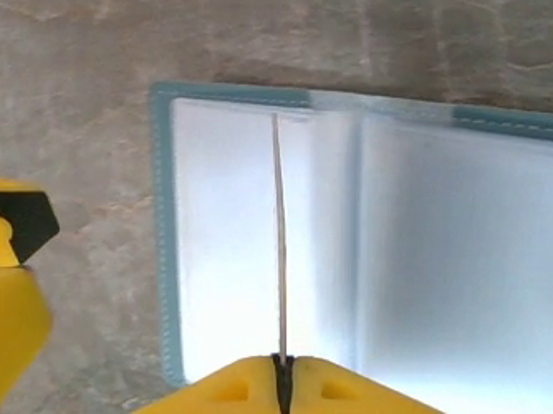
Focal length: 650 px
Does the teal-blue card holder at 451,250 lie farther from the camera than pixel 22,9? Answer yes or no.
Answer:
No
Camera-to-pixel 418,98 range? Reply in plain English.
Answer:
The picture puts pixel 418,98 at a depth of 15.4 centimetres.
How far back from the lens is pixel 505,396? Reply in plain English.
Answer:
From the lens, pixel 505,396 is about 14.8 centimetres away.
Check which of pixel 161,380 and pixel 444,366 is farther from the camera. Reply in plain English.
Answer:
Of pixel 161,380 and pixel 444,366, the one with the larger depth is pixel 161,380.
Range to pixel 320,239? Reply in plain English.
Answer:
The z-distance from the camera to pixel 320,239 is 17.3 centimetres.
Distance of pixel 386,176 from the lens? Reply in plain English.
Answer:
From the viewpoint of this photo, pixel 386,176 is 15.6 centimetres away.
